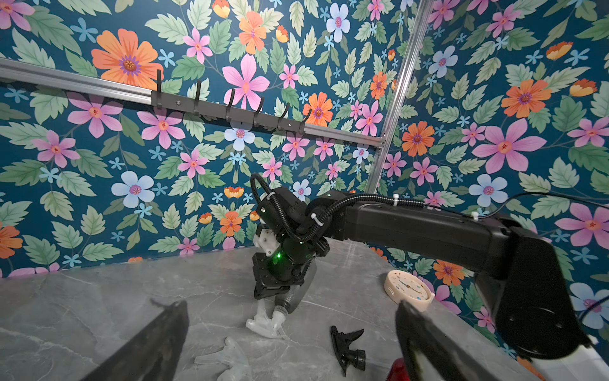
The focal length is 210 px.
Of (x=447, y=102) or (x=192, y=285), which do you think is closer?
(x=192, y=285)

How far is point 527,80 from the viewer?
521 millimetres

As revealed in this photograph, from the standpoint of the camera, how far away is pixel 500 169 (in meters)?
0.57

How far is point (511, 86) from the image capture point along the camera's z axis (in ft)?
1.79

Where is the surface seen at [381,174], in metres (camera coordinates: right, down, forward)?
(0.364, -0.067, 0.892)

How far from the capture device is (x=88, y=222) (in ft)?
1.65

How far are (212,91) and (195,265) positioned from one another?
431mm

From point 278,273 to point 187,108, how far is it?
397 millimetres

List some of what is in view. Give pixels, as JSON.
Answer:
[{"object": "clear nozzle", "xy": [264, 325]}]

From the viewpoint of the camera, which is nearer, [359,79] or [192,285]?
[192,285]

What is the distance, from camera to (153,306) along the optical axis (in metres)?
0.45

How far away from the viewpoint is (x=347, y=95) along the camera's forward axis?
715 millimetres

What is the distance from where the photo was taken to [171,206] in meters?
0.58

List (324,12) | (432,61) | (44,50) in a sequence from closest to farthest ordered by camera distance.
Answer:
1. (44,50)
2. (324,12)
3. (432,61)

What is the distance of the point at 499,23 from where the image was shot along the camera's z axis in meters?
0.56

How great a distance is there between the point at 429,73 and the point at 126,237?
1032 millimetres

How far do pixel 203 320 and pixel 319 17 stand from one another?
0.76 meters

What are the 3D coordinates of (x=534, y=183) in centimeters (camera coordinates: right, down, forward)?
(58.5, -2.0, 51.4)
